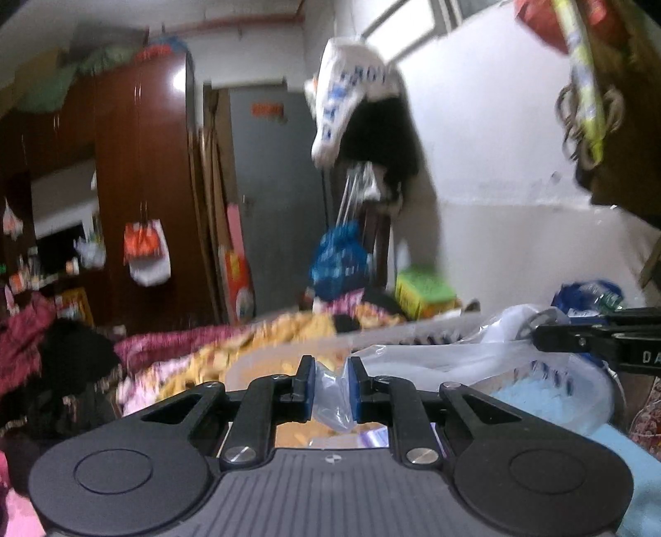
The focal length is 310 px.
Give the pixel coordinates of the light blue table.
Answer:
[636, 459]

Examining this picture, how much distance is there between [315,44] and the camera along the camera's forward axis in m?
1.995

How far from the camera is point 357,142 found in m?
1.102

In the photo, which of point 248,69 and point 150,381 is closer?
point 150,381

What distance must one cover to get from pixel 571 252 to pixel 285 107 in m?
2.437

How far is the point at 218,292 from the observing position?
2.365 m

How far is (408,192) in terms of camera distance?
4.461 feet

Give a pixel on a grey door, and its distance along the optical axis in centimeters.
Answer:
[273, 198], 246.8 centimeters

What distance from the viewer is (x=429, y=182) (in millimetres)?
1200

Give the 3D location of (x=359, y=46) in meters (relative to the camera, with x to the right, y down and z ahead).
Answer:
(0.125, -1.083, 1.027)

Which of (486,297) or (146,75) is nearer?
(486,297)

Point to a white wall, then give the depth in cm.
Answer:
(517,207), 78.6 cm

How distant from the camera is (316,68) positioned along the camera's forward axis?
6.957ft

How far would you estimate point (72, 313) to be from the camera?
67.16 inches

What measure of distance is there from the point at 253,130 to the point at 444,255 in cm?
193.3

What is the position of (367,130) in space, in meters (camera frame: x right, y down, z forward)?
(0.144, -0.651, 1.107)

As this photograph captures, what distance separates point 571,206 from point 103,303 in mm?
2788

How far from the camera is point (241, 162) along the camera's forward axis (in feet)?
7.510

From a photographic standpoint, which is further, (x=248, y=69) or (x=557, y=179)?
(x=248, y=69)

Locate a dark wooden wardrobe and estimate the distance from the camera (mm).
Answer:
(136, 186), 1827 mm

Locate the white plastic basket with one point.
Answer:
(578, 384)

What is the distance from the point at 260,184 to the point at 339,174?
0.652 m
